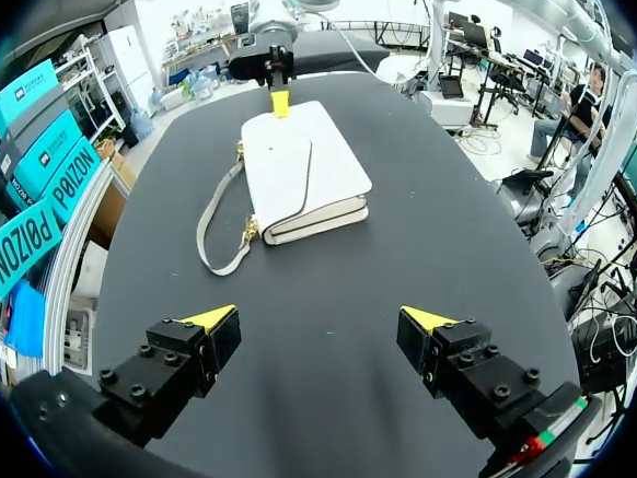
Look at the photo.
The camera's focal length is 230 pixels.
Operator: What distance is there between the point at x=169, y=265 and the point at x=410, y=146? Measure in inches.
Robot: About 17.6 inches apart.
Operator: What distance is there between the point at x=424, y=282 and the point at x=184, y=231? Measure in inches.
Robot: About 13.5 inches apart.
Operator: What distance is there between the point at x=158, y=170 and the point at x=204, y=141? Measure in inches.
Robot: About 5.2 inches apart.
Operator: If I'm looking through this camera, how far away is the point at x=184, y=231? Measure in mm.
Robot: 319 millimetres or so.
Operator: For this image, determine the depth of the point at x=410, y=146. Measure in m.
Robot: I'd say 0.374 metres.
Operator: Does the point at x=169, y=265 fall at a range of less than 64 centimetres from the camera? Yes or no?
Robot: yes
